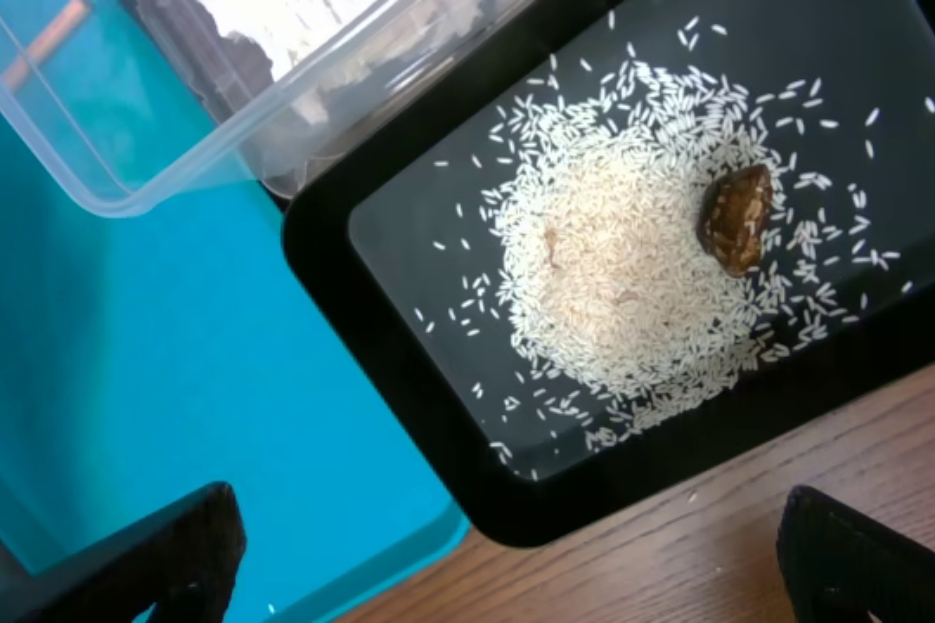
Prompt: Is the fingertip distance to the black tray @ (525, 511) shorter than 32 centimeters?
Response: yes

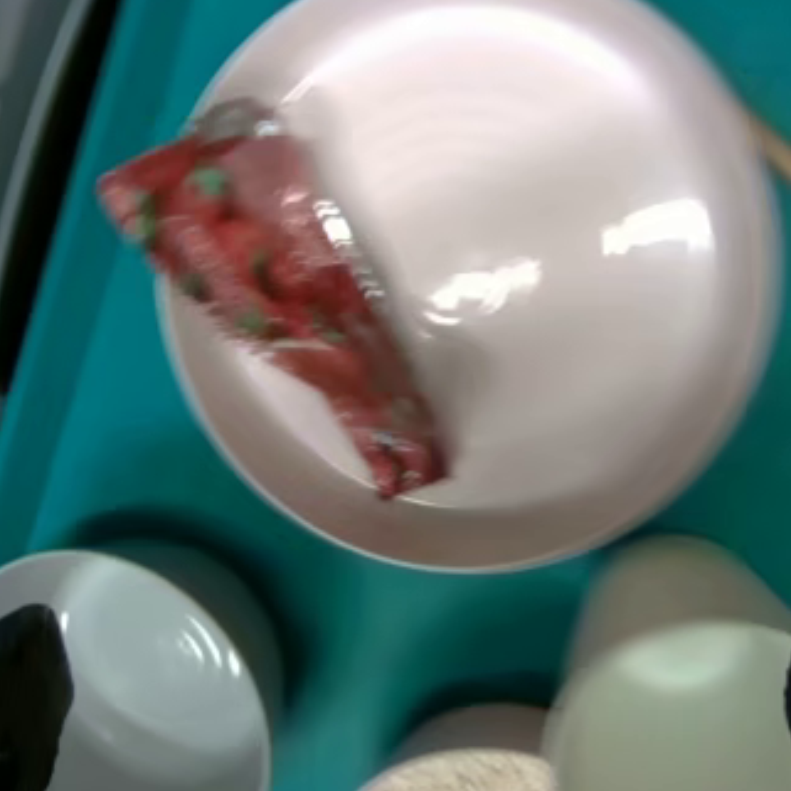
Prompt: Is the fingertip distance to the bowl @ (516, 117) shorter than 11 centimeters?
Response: no

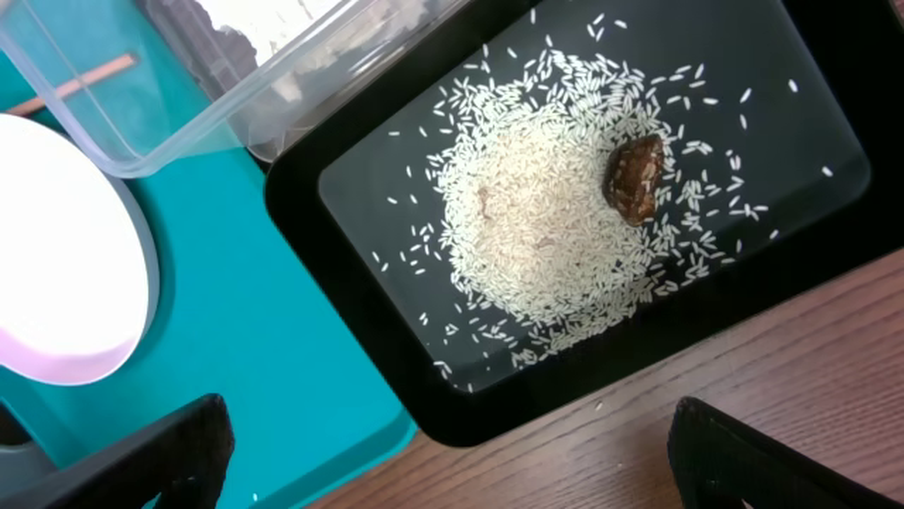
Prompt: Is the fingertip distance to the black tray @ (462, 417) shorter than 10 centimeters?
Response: no

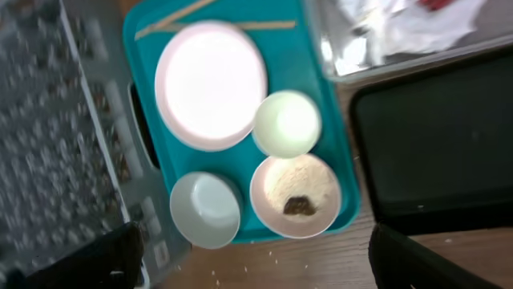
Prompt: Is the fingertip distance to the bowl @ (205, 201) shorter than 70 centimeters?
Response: yes

